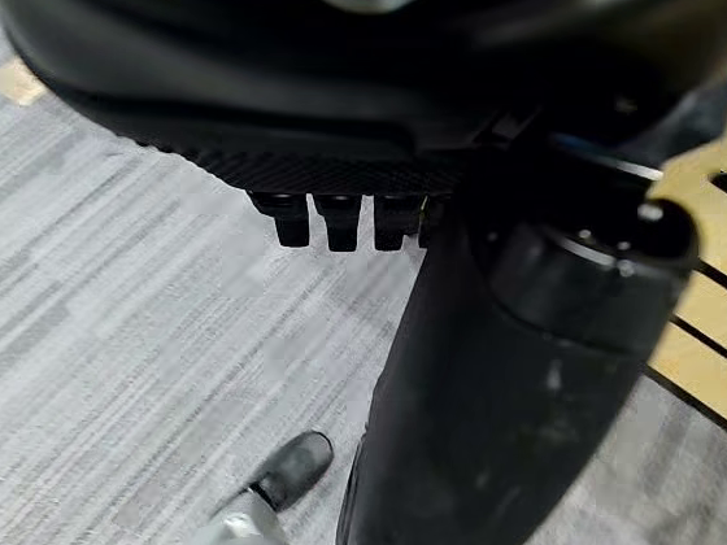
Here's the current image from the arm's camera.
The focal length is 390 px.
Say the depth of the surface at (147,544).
52.0 cm.
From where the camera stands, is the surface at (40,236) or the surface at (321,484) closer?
The surface at (321,484).
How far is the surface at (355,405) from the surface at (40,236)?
64.6 cm.
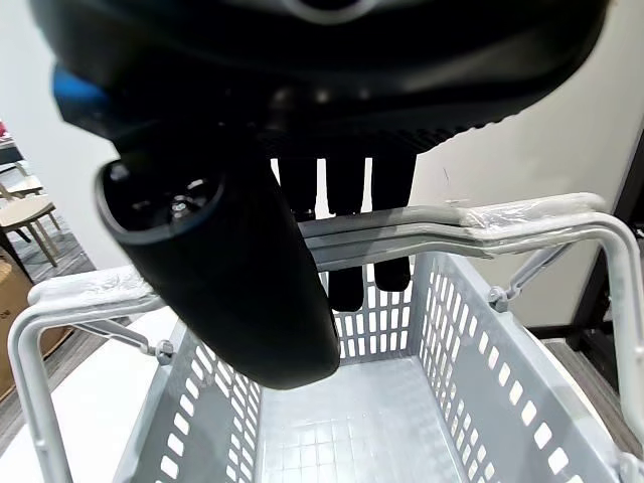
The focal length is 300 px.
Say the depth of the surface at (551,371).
17.6 cm.
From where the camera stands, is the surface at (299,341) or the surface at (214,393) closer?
The surface at (299,341).
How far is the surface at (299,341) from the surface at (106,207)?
4.4 cm.
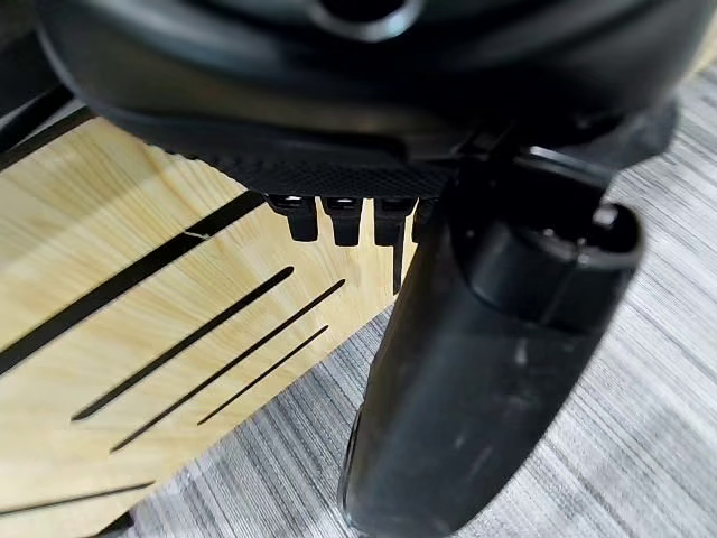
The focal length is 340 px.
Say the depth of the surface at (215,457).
60.1 cm.
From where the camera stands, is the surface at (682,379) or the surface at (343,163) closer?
The surface at (343,163).
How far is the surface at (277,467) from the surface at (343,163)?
64.9 cm.
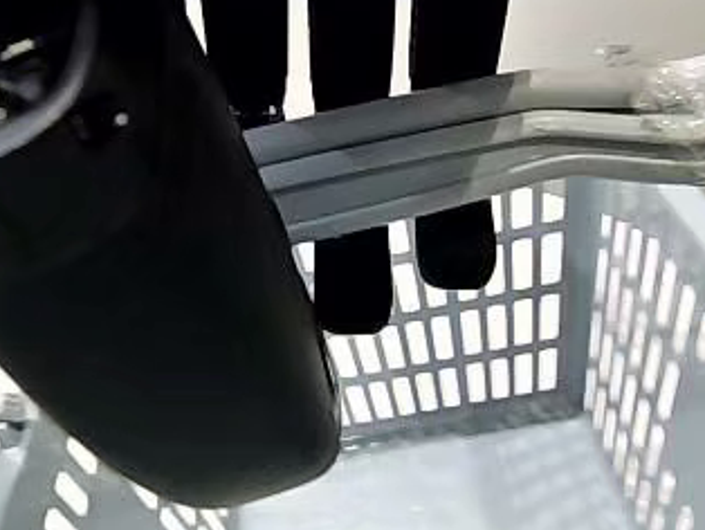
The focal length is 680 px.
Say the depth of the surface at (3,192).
4.8 cm.
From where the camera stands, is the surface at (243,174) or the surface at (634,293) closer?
The surface at (243,174).
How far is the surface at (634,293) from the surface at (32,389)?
27.9 cm.
